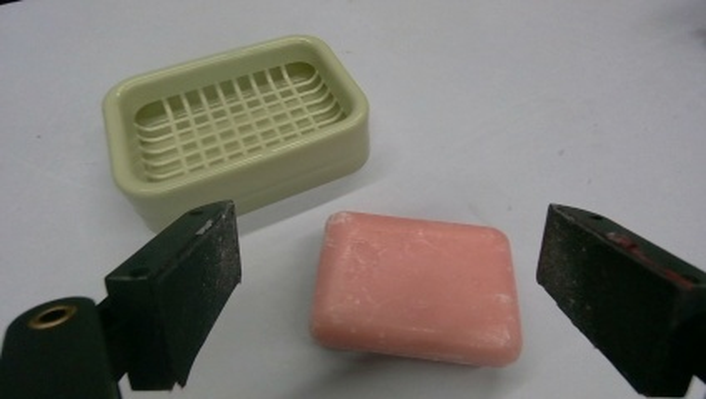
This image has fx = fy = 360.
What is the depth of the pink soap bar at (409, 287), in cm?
13.2
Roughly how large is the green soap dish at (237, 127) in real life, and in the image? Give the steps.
True span: about 11.9 cm
Edges: (112, 164), (365, 99)
Span in pixels = sqrt((365 - 112)^2 + (164 - 99)^2) = 261 px
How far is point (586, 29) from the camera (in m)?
0.281
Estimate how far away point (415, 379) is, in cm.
14.1
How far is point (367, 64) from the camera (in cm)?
24.9
